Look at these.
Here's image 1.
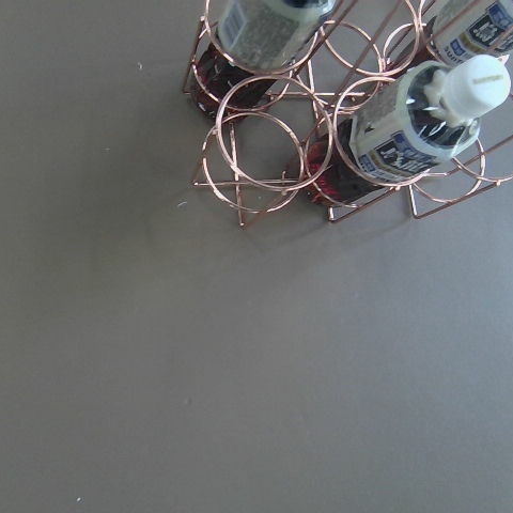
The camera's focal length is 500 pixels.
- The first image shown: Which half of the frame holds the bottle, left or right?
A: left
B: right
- B
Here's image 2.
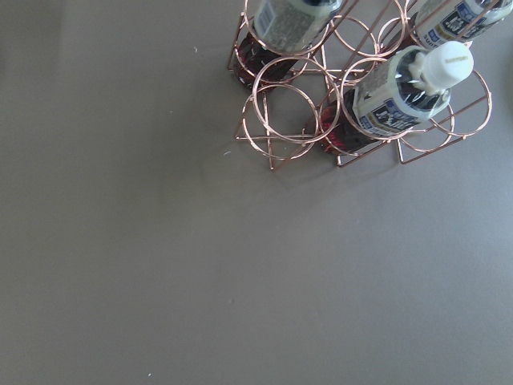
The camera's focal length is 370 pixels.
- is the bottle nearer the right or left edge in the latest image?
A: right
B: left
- A
